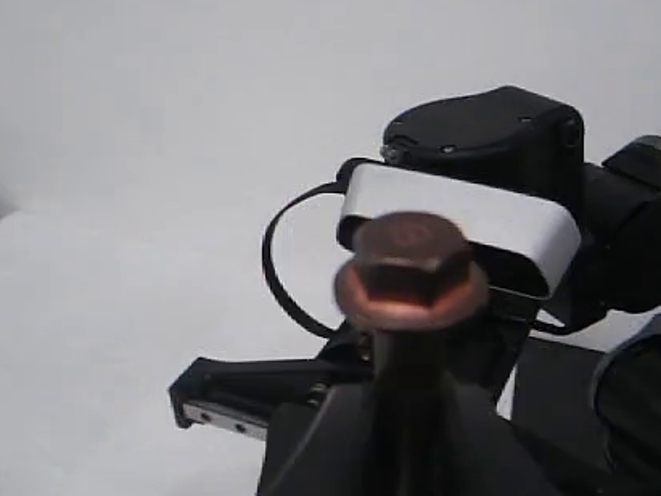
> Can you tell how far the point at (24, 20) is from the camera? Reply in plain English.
I'd say 811 mm.
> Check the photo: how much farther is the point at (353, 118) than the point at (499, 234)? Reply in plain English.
Just about 523 mm.
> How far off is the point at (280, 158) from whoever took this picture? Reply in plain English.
About 789 mm.
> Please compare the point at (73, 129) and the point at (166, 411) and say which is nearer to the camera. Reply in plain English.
Going with the point at (166, 411).
